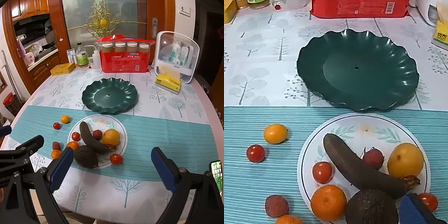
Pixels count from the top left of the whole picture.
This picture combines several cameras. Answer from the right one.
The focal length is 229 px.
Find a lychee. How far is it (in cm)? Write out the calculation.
Pixel: (276, 206)
Edges: (264, 209), (288, 202)
Apparent size = sqrt((288 - 264)**2 + (209 - 202)**2) = 25 px
Physical size ~ 3.1 cm
Distance from the camera = focal length * physical size / apparent size = 229 * 3.1 / 25 = 28.4 cm
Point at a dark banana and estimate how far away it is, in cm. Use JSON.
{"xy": [360, 169], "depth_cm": 29.2}
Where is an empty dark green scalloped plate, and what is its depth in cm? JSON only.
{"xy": [358, 70], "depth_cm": 43.5}
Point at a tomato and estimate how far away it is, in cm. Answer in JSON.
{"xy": [255, 153], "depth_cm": 32.7}
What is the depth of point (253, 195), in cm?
31.2
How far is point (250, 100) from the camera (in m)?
0.416
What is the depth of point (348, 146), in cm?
34.8
